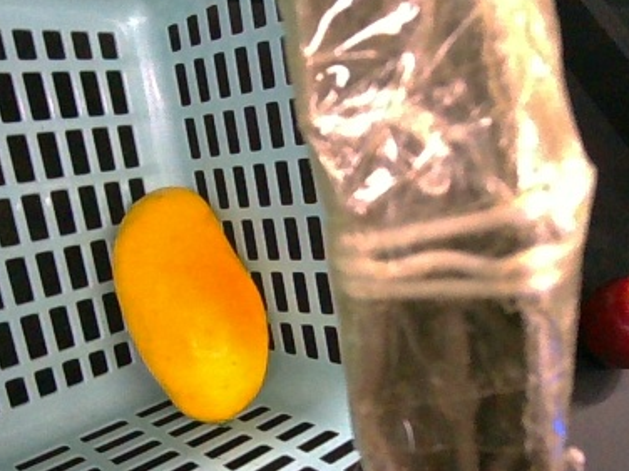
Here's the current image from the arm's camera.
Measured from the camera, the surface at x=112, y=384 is 33 centimetres away.
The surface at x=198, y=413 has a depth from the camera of 31 centimetres.
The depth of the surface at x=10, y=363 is 31 centimetres.
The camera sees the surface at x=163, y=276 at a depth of 30 centimetres.
